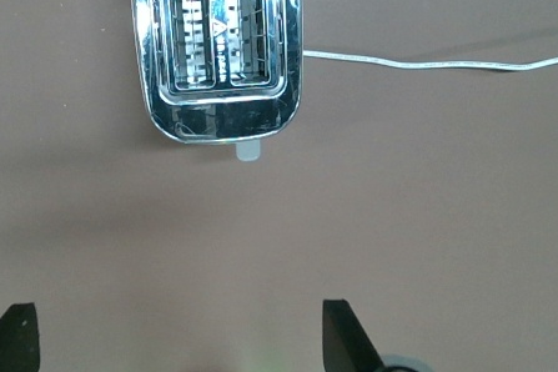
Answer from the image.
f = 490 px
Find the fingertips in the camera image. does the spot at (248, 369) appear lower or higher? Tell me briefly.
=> In the camera image, the spot at (248, 369) appears lower than the fingertips.
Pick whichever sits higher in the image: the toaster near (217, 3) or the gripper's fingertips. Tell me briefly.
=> The toaster near (217, 3) is higher in the image.
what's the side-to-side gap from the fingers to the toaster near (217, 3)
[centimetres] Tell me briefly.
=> Looks like 1.8 cm to the right.
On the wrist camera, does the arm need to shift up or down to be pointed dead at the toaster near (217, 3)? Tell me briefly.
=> Up from the camera's view.
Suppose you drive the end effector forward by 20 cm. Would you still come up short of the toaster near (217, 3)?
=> yep
